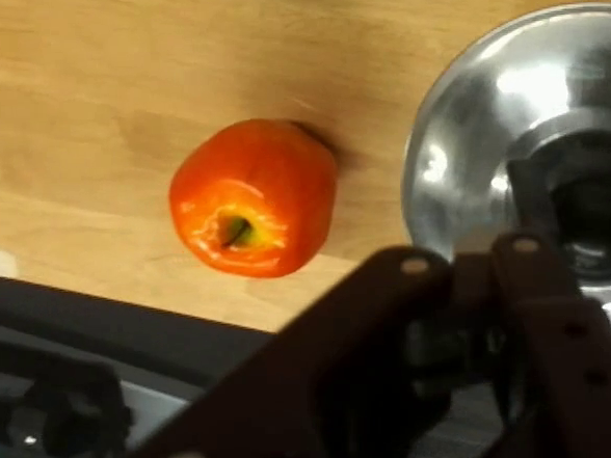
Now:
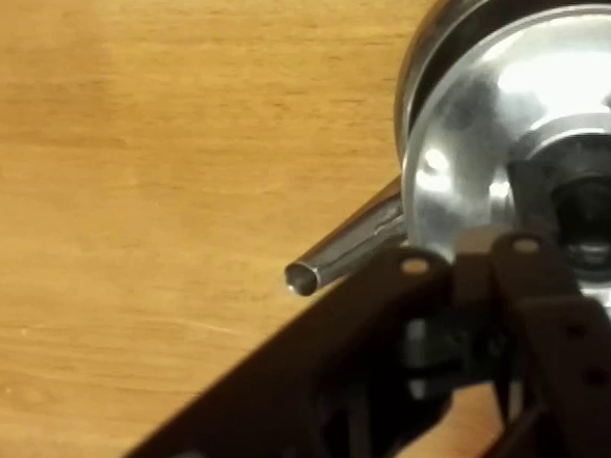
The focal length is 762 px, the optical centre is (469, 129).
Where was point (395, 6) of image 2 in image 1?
out of view
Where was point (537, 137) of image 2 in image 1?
moved
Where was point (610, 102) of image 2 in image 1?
moved
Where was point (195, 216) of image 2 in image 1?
out of view
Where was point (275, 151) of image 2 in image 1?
out of view
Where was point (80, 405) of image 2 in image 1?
out of view
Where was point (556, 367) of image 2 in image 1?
on the gripper
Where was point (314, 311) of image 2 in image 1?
on the gripper
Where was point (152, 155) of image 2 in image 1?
out of view
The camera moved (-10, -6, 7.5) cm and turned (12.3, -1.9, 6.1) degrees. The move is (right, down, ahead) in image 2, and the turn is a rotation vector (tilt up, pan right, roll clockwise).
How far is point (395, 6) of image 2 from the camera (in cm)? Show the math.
In image 1: out of view, so can't triangulate
Estimated depth ≈ 28.3 cm
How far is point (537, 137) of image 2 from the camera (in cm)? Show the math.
In image 1: it moved, so can't triangulate
Estimated depth ≈ 18.0 cm
